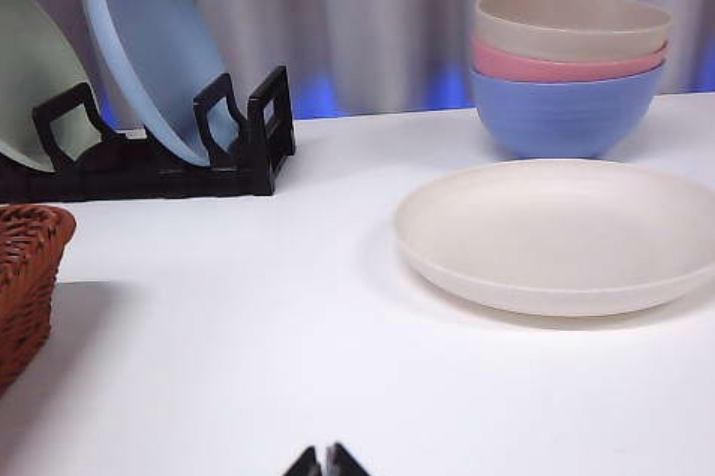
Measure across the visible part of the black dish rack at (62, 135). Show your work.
Physical size ≈ 9.7 cm
Endpoints: (59, 93), (67, 200)
Apparent size = √((67 − 59)² + (200 − 93)²) = 107 px
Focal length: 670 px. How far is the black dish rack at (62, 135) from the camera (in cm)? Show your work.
Depth = focal length × physical size / apparent size = 670 × 9.7 / 107 = 60.7 cm
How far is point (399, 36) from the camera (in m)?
0.722
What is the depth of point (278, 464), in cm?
29.2
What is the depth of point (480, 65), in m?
0.537
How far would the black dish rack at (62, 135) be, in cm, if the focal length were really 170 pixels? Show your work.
Depth = focal length × physical size / apparent size = 170 × 9.7 / 107 = 15.4 cm
